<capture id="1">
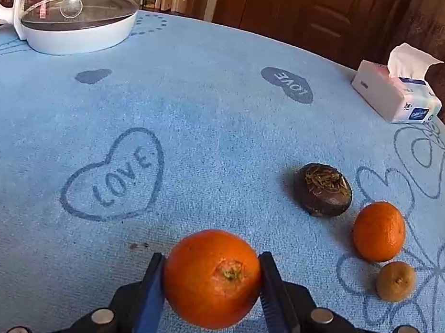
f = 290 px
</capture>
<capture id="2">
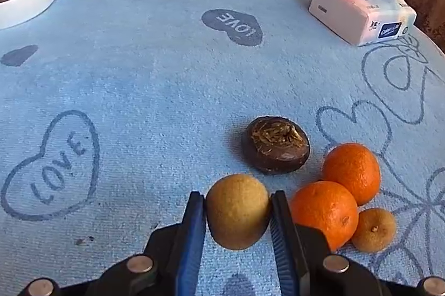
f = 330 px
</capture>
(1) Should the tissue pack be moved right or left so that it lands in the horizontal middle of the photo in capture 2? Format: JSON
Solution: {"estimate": "left"}
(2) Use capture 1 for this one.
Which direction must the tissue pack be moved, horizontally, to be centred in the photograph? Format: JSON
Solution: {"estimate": "left"}
